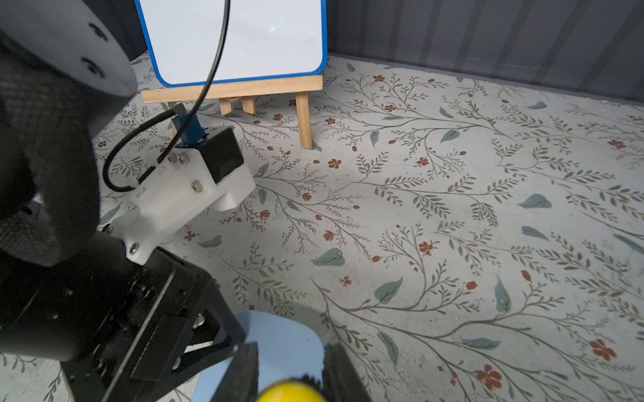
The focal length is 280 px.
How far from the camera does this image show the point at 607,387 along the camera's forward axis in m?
0.228

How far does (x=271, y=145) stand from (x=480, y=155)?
0.884 ft

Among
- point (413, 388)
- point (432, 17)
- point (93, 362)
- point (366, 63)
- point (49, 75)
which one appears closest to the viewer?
point (49, 75)

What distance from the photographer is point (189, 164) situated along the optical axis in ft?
0.501

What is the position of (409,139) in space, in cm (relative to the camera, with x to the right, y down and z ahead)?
(11.5, -7.7, 38.9)

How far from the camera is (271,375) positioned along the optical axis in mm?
190

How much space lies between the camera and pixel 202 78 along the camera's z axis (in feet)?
1.052

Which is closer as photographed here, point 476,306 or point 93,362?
point 93,362

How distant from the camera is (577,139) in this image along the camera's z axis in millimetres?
381

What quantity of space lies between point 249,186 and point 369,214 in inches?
6.69

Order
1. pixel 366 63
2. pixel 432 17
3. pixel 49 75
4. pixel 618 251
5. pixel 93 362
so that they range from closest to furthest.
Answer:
pixel 49 75 < pixel 93 362 < pixel 618 251 < pixel 432 17 < pixel 366 63

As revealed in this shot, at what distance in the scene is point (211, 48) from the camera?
30.5 centimetres

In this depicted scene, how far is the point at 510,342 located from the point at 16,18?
324 mm

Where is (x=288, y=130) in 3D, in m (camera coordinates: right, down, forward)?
(-0.052, -0.097, 0.408)

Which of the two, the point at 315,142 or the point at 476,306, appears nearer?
the point at 476,306

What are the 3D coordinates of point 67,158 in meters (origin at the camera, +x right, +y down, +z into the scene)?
(-0.062, -0.010, 0.062)

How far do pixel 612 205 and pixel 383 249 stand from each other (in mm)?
240

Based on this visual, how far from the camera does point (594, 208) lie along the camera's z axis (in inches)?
12.61

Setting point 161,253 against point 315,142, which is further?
point 315,142

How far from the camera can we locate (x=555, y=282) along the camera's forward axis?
10.82 inches

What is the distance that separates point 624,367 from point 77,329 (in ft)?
1.173

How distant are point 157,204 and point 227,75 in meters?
0.224

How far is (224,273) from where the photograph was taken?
27.9 centimetres
